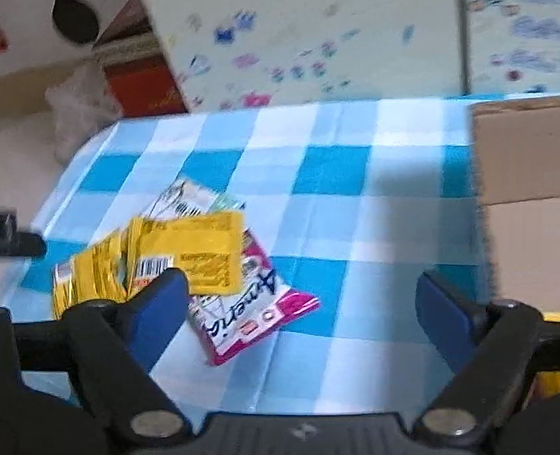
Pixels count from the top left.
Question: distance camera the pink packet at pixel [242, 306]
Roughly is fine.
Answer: 30cm

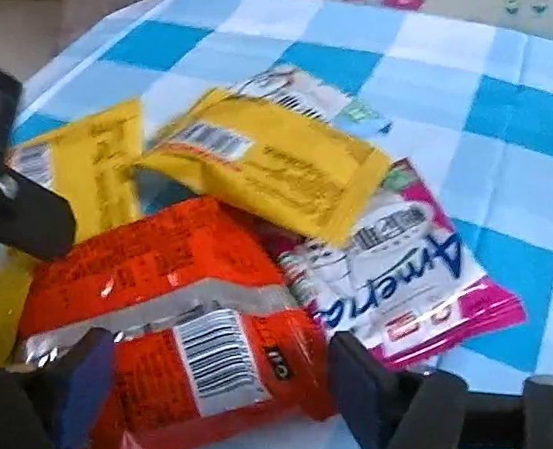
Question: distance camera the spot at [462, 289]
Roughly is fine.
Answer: 18cm

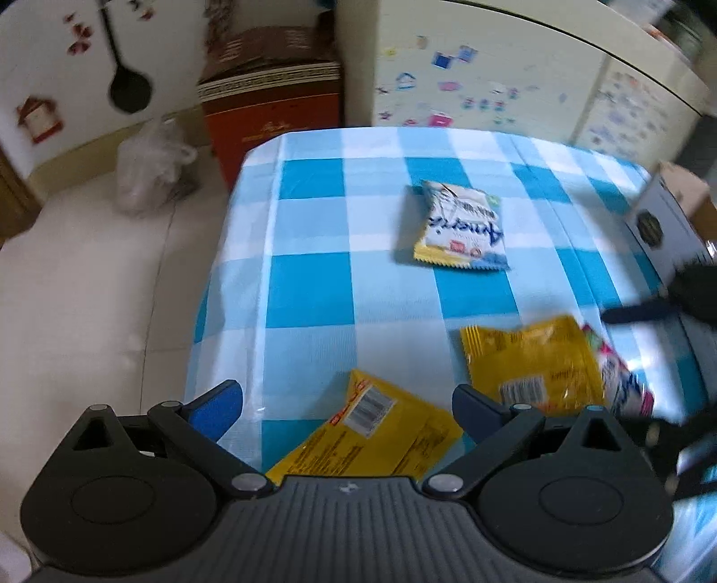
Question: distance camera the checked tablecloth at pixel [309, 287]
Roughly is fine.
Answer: 21cm

